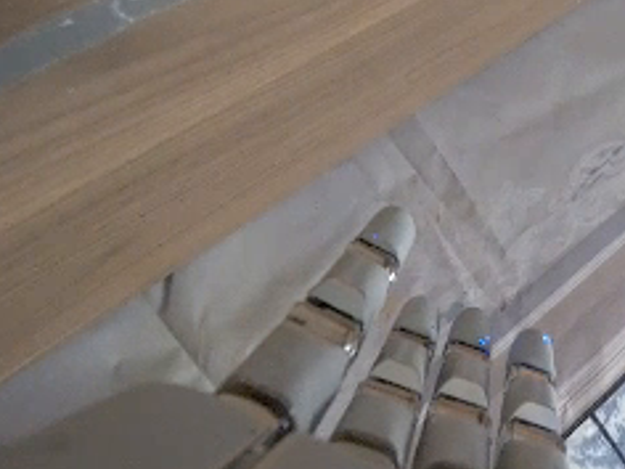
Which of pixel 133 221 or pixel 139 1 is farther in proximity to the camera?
pixel 133 221

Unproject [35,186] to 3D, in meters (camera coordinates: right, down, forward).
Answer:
(-0.115, -0.016, 0.328)

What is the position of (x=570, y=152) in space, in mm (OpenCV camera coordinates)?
(253, -81, 558)

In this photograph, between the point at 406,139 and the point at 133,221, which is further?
the point at 406,139

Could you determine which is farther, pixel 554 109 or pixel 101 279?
pixel 554 109

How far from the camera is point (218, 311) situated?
0.51 m

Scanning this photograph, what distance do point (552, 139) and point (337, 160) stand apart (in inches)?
8.35

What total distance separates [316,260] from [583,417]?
26.7cm

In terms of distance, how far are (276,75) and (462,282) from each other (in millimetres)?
235

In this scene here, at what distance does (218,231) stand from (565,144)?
0.33m

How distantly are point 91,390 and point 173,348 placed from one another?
0.192 ft

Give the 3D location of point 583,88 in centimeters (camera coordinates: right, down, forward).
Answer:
(27.7, -14.5, 58.5)

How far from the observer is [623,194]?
54.4 centimetres

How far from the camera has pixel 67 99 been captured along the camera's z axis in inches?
11.58

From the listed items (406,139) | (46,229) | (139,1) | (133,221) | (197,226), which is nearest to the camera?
(139,1)

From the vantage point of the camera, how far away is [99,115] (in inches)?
12.35

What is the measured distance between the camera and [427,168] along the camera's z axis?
1.811ft

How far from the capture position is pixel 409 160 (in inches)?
21.85

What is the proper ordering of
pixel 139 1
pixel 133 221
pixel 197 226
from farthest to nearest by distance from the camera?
pixel 197 226 > pixel 133 221 > pixel 139 1

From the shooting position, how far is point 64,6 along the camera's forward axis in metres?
0.26

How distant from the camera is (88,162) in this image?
0.34m

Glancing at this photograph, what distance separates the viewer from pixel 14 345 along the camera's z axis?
44.1cm
